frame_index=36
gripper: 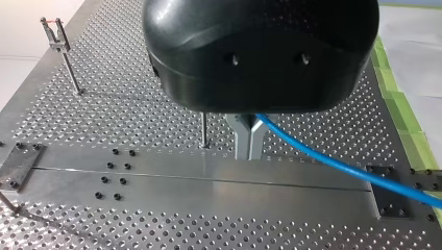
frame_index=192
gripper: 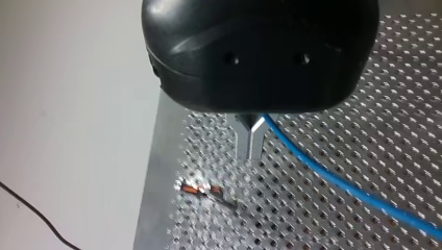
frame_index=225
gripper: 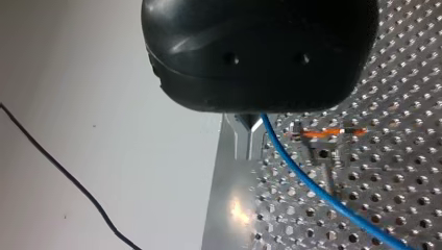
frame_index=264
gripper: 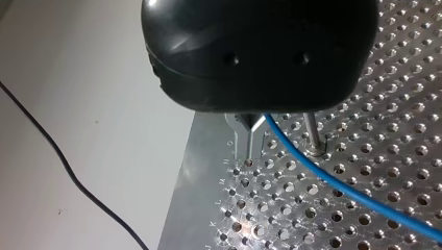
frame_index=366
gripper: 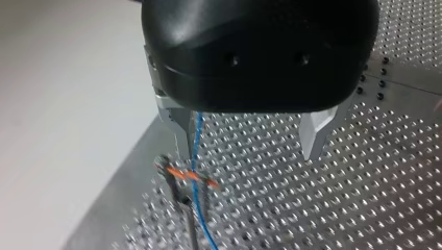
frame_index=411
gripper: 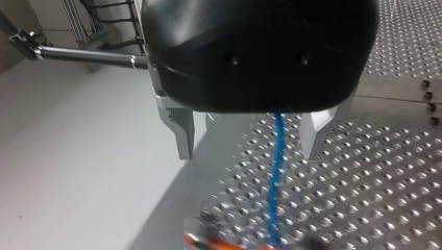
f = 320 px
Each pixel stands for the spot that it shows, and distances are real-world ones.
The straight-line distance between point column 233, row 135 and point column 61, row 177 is 120.4 cm.
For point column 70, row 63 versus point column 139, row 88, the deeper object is point column 70, row 63.
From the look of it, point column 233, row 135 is 38.4 cm from the camera.
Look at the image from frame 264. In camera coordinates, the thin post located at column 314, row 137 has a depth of 26.6 cm.
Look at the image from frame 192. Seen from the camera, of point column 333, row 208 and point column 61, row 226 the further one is point column 61, row 226.
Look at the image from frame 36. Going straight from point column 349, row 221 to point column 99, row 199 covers 39.6 cm.
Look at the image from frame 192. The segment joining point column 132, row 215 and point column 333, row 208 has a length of 28.3 cm.
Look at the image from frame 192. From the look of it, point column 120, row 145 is 51.7 cm from the camera.
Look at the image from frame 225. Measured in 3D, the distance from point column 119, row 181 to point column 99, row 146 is 7.4 cm.
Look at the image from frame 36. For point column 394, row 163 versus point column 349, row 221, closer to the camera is point column 349, row 221.
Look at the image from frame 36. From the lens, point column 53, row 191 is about 51.7 cm away.
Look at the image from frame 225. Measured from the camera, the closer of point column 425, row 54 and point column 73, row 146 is point column 425, row 54.
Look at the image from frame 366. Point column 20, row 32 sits 60.4 cm from the camera.
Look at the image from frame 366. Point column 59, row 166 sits 40.4 cm from the camera.
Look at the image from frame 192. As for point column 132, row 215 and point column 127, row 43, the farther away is point column 127, row 43.
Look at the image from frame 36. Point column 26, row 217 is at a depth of 48.5 cm.
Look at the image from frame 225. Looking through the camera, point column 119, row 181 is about 43.1 cm away.
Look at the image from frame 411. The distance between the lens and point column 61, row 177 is 134.8 cm.
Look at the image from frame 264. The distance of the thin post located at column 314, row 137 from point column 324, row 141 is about 2.4 cm.
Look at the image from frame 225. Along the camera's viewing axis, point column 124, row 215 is 40.5 cm out.
